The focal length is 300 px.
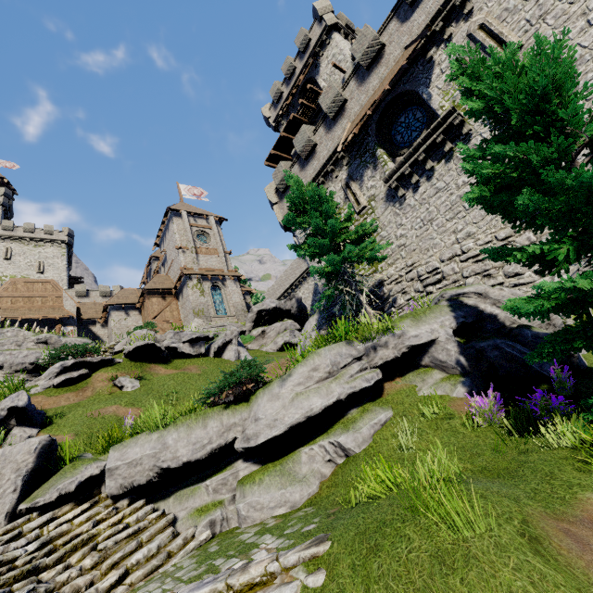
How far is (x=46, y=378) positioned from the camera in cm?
1328

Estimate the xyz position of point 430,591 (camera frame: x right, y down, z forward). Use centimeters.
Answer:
(115, 254, 255)

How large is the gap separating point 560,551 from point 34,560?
26.3 feet

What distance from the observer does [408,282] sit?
47.5ft

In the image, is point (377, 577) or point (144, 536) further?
point (144, 536)

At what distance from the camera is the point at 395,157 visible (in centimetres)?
1627

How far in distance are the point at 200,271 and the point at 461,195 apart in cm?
2588

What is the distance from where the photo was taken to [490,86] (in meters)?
4.97

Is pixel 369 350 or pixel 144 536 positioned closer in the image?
pixel 144 536

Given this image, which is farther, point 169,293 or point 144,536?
point 169,293

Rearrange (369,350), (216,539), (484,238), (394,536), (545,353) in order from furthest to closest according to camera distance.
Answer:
1. (484,238)
2. (369,350)
3. (216,539)
4. (545,353)
5. (394,536)

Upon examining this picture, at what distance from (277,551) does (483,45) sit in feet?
58.8

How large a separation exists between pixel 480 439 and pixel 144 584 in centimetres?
618

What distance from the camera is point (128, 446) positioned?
7.41m

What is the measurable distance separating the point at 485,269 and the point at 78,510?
14.6 m

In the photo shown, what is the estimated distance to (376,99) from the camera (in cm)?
1507

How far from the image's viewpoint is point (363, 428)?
639 centimetres

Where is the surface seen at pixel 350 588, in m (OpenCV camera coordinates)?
(0.53, 2.87, 2.91)

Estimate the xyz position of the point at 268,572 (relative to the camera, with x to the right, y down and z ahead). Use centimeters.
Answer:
(-34, 329, 354)

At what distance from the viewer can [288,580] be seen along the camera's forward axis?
342cm

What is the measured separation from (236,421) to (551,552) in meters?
6.05

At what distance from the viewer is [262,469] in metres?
6.81

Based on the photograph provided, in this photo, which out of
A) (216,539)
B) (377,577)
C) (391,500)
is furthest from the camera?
(216,539)
